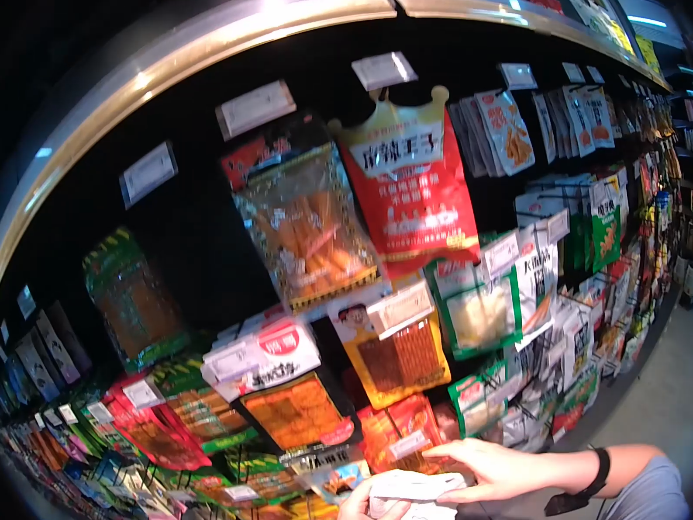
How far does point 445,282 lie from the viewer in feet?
1.456

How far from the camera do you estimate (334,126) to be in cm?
34.6

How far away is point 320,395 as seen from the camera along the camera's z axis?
0.403 meters

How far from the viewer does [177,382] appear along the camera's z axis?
15.31 inches

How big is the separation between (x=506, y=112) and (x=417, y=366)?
1.644 ft

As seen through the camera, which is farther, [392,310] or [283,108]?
[392,310]

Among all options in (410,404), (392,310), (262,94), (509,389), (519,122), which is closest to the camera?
(262,94)

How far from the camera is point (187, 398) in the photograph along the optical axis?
0.400 m

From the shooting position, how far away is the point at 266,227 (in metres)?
0.320

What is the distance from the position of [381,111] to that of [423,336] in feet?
1.240

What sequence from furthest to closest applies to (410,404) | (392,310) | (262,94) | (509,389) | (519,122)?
1. (410,404)
2. (509,389)
3. (519,122)
4. (392,310)
5. (262,94)

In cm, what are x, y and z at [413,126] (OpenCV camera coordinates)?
(8.4, -17.2, 30.8)

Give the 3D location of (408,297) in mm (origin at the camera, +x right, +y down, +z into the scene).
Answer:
(75, 45, 316)

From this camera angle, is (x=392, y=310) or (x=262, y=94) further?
(x=392, y=310)

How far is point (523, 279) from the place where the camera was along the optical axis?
1.409ft

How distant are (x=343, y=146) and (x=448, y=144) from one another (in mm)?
143

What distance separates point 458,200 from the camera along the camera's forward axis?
32.0 centimetres

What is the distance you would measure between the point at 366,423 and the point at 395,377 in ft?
0.510

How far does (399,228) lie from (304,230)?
13.0cm

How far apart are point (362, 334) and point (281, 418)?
21.1 cm

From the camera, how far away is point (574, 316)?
516 millimetres

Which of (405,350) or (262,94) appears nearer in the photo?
(262,94)

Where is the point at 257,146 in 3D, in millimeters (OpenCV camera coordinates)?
(-112, -140, 299)
